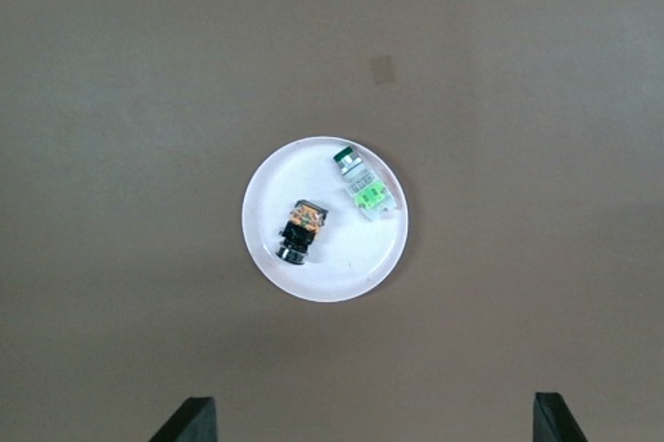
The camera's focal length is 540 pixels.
Operator: Quick check: fingertips to the orange switch near (298, 232), along the approach axis, how far? Tell me briefly.
Robot: 16.6 in in the pointing direction.
